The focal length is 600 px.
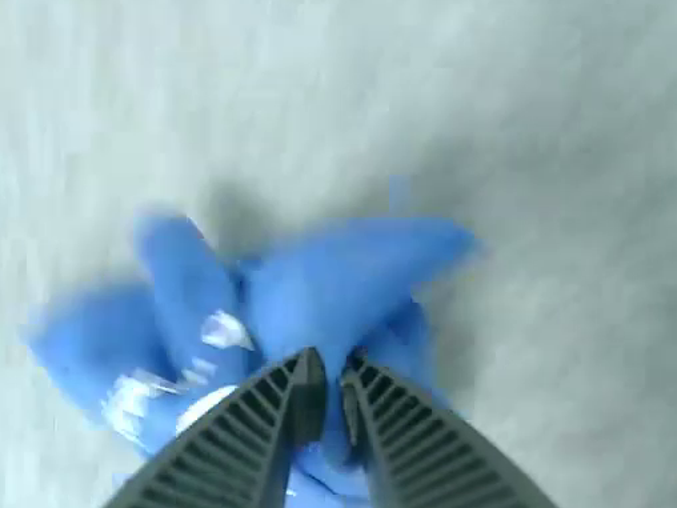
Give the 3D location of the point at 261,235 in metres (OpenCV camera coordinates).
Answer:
(-0.041, -0.010, 0.328)

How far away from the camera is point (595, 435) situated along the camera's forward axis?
10.65 inches

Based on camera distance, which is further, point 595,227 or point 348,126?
point 348,126

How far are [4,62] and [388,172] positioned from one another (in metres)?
0.26

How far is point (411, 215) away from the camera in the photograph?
0.31m

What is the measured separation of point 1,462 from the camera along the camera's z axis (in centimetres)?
35.4

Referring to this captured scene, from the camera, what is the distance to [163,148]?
35.0 centimetres

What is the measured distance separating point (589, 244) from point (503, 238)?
0.04 meters

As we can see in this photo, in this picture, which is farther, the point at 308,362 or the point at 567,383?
the point at 567,383

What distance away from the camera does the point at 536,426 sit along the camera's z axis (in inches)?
10.93

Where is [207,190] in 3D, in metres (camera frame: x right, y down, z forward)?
(-0.073, -0.036, 0.340)

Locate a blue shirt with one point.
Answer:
[328, 287]

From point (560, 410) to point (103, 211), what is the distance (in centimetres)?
27.1

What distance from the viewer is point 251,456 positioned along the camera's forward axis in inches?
3.82

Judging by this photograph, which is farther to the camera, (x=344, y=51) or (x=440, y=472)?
(x=344, y=51)

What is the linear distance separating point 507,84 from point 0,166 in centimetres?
30.3

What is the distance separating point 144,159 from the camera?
353 millimetres

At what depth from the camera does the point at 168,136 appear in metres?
0.35
